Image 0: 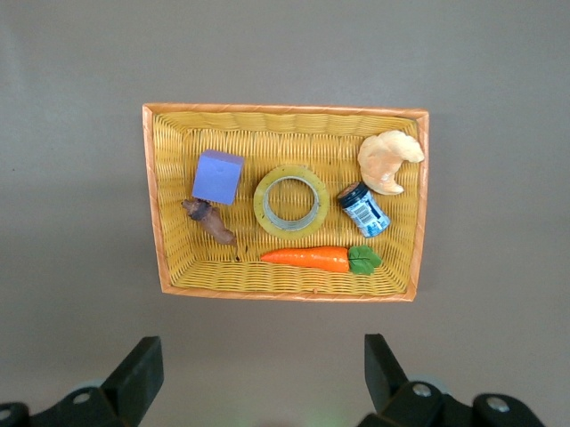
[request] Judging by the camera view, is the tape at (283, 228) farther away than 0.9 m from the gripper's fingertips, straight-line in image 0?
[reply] No
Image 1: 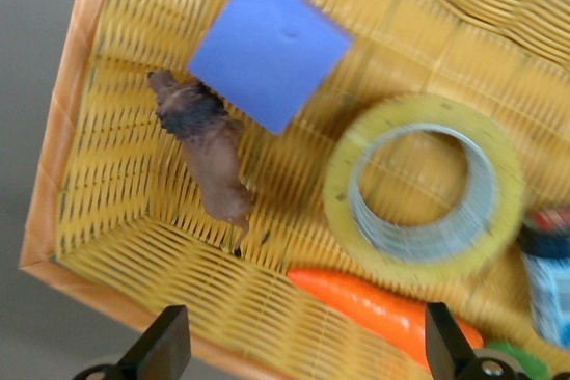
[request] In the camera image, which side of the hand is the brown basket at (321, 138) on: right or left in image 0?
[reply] right
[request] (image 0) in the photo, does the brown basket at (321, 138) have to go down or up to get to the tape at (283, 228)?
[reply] down
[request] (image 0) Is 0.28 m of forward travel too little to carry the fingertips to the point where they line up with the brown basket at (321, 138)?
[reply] Yes
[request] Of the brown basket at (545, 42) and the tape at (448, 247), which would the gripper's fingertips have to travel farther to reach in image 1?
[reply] brown basket
